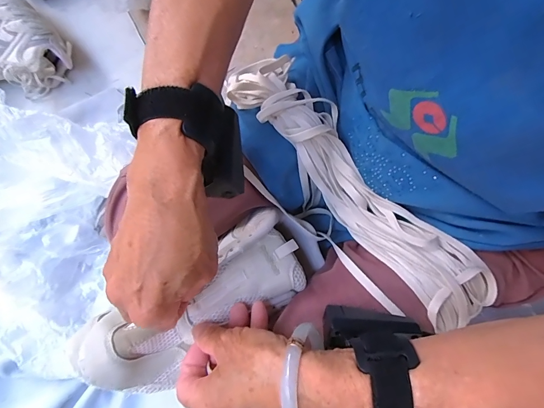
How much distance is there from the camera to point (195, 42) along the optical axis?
197 mm

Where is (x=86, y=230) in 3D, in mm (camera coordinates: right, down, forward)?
(-390, 55, 684)

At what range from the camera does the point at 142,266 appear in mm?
197

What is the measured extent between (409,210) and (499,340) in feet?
0.477

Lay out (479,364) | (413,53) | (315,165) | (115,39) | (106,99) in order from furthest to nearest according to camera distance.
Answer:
(115,39) > (106,99) > (315,165) > (413,53) > (479,364)

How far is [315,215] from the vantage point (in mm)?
408

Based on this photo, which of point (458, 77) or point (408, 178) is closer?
point (458, 77)

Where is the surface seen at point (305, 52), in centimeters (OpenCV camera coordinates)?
(3.8, -17.1, 36.5)

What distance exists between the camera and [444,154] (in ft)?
0.794

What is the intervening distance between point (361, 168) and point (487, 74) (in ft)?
0.489

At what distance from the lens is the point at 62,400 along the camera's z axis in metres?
0.598

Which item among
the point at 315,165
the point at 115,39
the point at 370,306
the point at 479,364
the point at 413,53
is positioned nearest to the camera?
the point at 479,364

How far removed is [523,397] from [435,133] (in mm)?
162

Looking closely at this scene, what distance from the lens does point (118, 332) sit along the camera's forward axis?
26.0cm

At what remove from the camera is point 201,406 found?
216 mm

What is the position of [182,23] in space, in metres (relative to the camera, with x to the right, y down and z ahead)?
(-0.055, -0.110, 0.198)

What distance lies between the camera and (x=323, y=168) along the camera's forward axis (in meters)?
0.320

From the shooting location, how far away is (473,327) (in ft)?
0.686

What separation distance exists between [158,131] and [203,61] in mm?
53

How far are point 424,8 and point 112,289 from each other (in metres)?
0.253

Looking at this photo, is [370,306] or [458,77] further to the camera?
[370,306]

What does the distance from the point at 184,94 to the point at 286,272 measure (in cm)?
17.6

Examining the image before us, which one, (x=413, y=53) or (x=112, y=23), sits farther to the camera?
(x=112, y=23)
